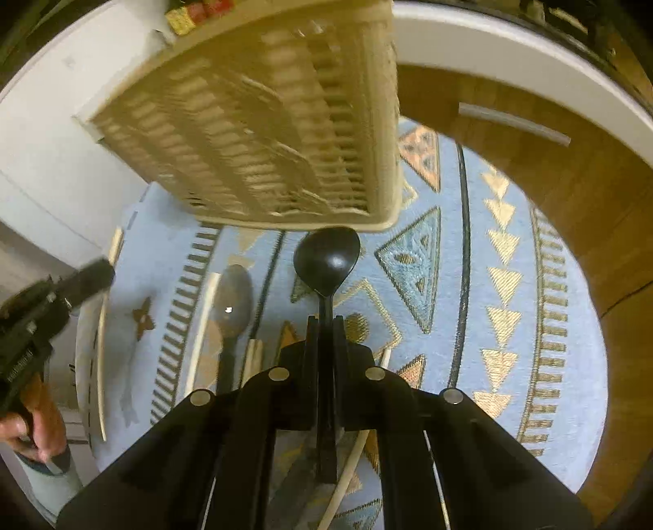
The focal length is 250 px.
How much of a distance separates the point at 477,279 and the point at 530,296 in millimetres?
48

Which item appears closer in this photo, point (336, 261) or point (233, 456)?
point (233, 456)

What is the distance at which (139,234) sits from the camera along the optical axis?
257 millimetres

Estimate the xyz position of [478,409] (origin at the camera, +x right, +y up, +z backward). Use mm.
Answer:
(48, -45, -58)

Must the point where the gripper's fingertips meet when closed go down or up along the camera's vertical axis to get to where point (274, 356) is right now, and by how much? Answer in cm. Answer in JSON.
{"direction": "down", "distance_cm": 2.7}

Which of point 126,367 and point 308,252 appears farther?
point 126,367

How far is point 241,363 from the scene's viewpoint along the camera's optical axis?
0.171 metres

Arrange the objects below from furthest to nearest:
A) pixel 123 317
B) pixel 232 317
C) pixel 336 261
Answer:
1. pixel 123 317
2. pixel 232 317
3. pixel 336 261

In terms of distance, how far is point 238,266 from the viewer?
200mm

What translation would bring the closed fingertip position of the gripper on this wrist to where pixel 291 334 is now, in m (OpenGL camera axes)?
(-0.025, -0.011, -0.041)

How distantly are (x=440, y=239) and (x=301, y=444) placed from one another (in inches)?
6.73

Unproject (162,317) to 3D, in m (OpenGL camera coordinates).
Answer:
(-0.158, -0.050, -0.202)

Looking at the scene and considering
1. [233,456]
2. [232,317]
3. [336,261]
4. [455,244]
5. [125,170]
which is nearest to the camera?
[233,456]

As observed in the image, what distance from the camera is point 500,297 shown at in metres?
0.144

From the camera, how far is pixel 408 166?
7.74 inches

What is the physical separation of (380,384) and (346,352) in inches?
0.82

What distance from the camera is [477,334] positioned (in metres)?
0.141

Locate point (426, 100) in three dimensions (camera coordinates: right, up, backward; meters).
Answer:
(0.110, 0.179, -0.213)

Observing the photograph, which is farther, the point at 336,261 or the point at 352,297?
the point at 352,297

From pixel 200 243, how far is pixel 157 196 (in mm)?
138

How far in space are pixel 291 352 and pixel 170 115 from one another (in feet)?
0.474

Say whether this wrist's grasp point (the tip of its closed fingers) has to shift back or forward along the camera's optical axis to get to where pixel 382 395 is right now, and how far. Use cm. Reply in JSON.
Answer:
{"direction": "back", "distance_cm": 5.8}

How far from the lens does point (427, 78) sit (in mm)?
185

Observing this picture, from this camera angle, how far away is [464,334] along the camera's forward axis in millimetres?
144

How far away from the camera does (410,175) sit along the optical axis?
0.193m

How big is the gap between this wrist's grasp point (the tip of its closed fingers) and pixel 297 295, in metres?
0.057

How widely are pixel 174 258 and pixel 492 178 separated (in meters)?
0.313
